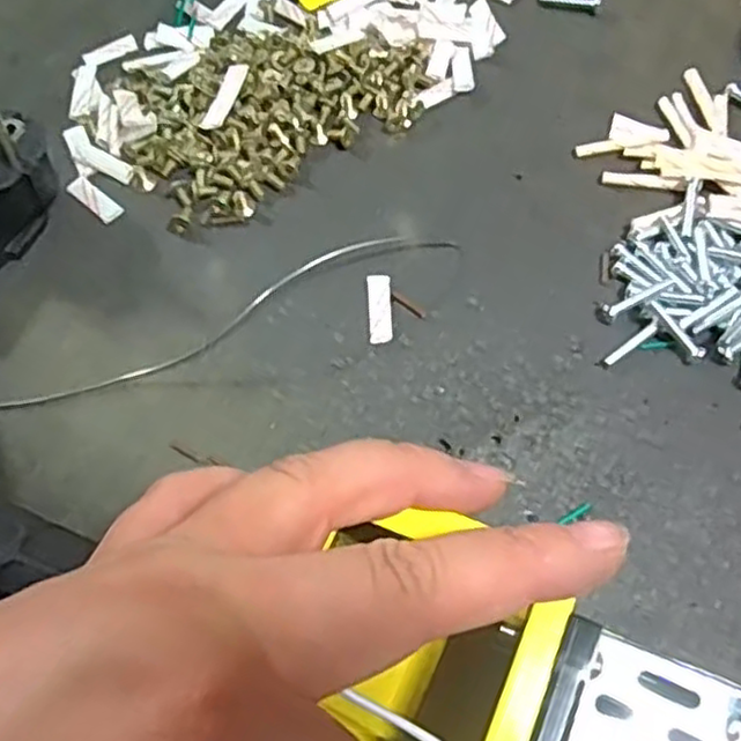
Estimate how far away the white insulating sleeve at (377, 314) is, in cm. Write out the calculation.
Edge pixels: (378, 274), (381, 344)
Actual size ≈ 2.2 cm
Size in pixels = √((381 - 378)² + (344 - 274)²) = 70 px
Focal length ≈ 790 px
Distance = focal length × actual size / size in pixels = 790 × 2.2 / 70 = 24.8 cm
